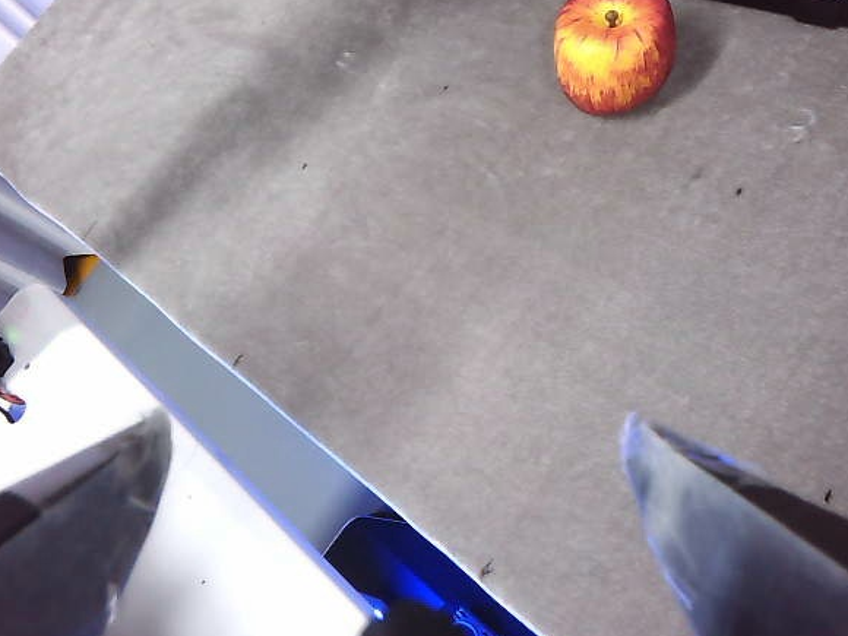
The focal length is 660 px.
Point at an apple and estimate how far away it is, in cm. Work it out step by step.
Pixel: (613, 43)
Endpoints: (554, 44), (676, 44)
Span in pixels = 676 - 554 = 122 px
Physical span: about 6.7 cm
Depth = focal length * physical span / span in pixels = 660 * 6.7 / 122 = 36.2 cm
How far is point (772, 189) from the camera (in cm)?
36.1
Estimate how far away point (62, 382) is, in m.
0.509
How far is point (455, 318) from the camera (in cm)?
40.4
